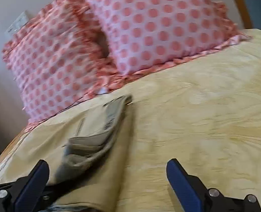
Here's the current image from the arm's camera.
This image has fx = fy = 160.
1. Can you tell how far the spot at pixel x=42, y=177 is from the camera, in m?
The depth is 0.083 m.
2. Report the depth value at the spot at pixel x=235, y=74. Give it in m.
I'd estimate 0.214 m.
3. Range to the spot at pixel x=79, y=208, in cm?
About 11.4 cm.
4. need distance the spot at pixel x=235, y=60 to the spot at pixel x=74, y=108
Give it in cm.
roughly 48.1 cm
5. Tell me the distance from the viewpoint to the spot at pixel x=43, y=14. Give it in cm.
The spot at pixel x=43, y=14 sits about 51.2 cm away.
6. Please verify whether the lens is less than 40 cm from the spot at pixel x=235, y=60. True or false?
true
